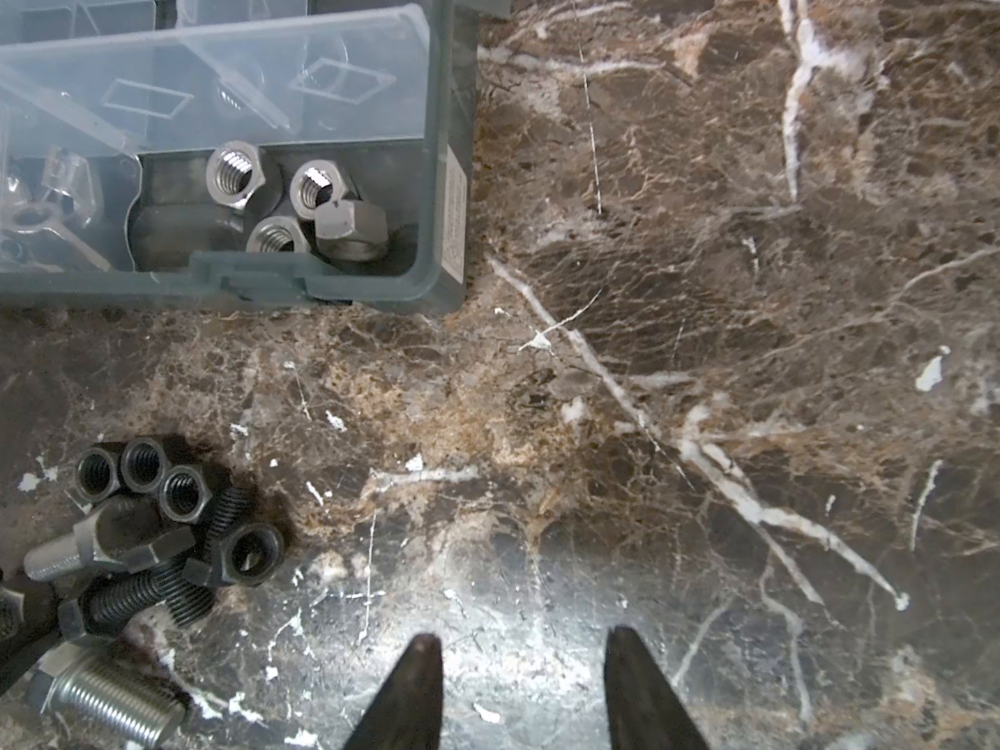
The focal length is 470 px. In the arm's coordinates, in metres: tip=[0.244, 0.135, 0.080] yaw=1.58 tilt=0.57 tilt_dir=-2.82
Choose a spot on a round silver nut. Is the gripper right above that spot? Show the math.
Round silver nut: at (319, 184)
Where the gripper would land: (562, 558)
Error right in the image: about -0.092 m
Error up in the image: about 0.131 m
Image right, in the arm's axes = (cos(yaw), sin(yaw)) = (cos(1.58), sin(1.58)) = (-0.009, 1.000)
Image up, in the arm's axes = (-sin(yaw), cos(yaw)) = (-1.000, -0.009)
Move = error right * image right + error up * image up = -0.092 * (-0.009, 1.000) + 0.131 * (-1.000, -0.009) = (-0.130, -0.093) m
New position = tip + move = (0.244, 0.135) + (-0.130, -0.093) = (0.114, 0.042) m
Distance to move = sqrt((-0.130)^2 + (-0.093)^2) = 0.160 m
Lined up (within 0.02 m)? 0.160 >= 0.02, so no
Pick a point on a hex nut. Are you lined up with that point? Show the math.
Hex nut: at (351, 222)
Where the gripper would land: (562, 558)
Error right in the image: about -0.065 m
Error up in the image: about 0.107 m
Image right, in the arm's axes = (cos(yaw), sin(yaw)) = (cos(1.58), sin(1.58)) = (-0.009, 1.000)
Image up, in the arm's axes = (-sin(yaw), cos(yaw)) = (-1.000, -0.009)
Move = error right * image right + error up * image up = -0.065 * (-0.009, 1.000) + 0.107 * (-1.000, -0.009) = (-0.106, -0.066) m
New position = tip + move = (0.244, 0.135) + (-0.106, -0.066) = (0.138, 0.069) m
Distance to move = sqrt((-0.106)^2 + (-0.066)^2) = 0.125 m
Lined up (within 0.02 m)? 0.125 >= 0.02, so no
